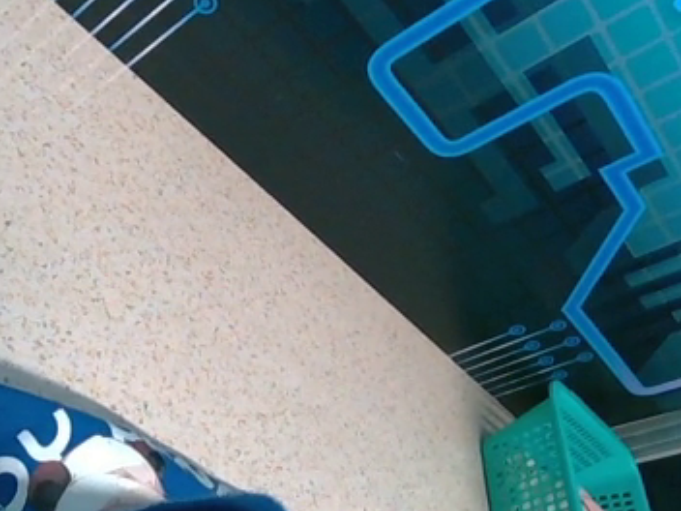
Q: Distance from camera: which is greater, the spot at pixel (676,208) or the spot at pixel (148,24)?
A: spot at pixel (676,208)
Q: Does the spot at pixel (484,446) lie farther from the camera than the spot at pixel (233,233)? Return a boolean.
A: True
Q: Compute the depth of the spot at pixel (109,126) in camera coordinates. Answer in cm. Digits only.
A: 53.3
